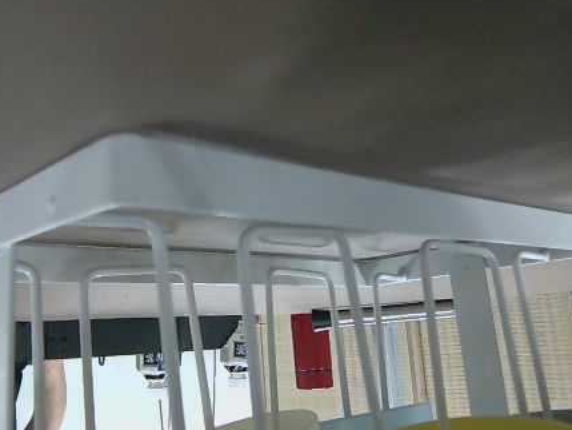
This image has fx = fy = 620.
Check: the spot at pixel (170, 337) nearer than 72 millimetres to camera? no
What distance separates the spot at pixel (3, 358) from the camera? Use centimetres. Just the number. 14.7
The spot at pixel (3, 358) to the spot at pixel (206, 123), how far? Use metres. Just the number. 0.080
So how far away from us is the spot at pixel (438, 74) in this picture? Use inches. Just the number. 4.0
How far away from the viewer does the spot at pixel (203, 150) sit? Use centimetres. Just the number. 12.7
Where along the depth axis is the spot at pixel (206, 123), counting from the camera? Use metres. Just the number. 0.116
